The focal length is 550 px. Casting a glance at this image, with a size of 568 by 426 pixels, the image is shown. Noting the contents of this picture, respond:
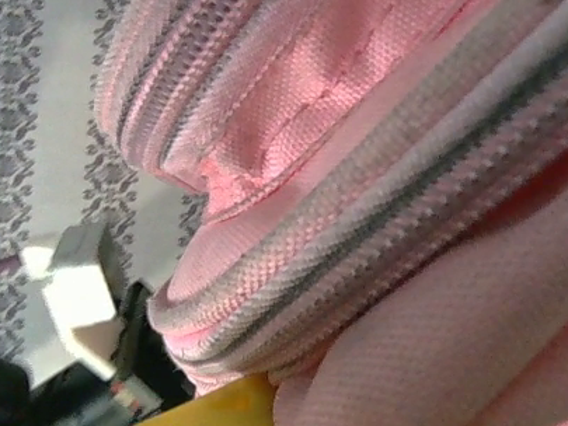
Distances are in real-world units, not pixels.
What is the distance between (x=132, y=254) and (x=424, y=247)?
73.8cm

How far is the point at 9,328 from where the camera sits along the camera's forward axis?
0.699 m

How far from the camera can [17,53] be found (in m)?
0.684

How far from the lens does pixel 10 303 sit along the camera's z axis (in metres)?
0.697

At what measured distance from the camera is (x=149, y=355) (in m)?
0.303

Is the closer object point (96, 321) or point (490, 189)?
point (490, 189)

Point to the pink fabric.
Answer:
[414, 384]

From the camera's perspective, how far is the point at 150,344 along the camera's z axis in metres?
0.307

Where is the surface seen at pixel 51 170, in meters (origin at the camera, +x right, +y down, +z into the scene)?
(-0.306, -0.056, 0.716)

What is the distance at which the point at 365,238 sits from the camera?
0.066 m

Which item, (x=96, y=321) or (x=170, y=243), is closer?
(x=96, y=321)

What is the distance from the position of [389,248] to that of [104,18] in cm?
74.2

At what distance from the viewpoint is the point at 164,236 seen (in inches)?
30.65

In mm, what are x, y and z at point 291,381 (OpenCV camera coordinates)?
(1, 25, 84)

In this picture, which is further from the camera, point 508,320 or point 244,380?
point 244,380

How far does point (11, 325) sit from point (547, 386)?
0.750m

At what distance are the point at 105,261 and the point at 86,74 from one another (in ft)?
1.651

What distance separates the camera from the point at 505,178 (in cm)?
6.3
